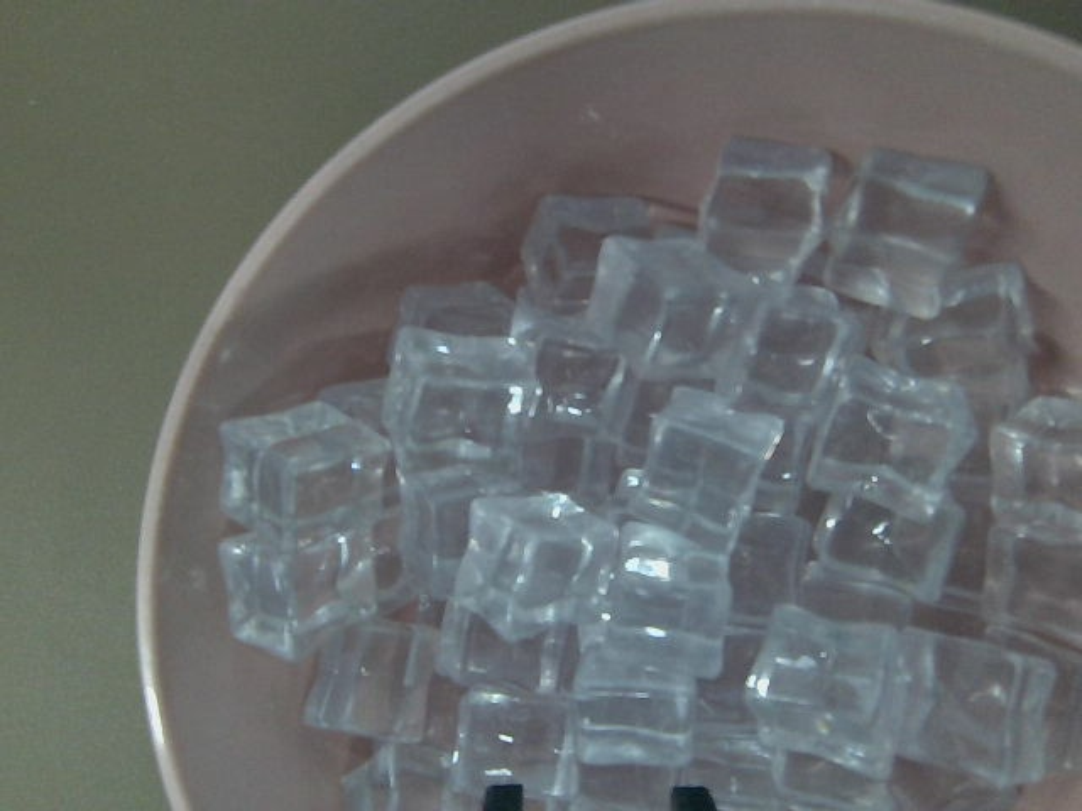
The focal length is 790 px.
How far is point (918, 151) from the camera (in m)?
0.140
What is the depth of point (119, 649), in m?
0.256
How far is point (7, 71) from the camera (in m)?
0.254
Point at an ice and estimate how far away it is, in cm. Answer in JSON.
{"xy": [907, 220], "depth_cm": 14.6}
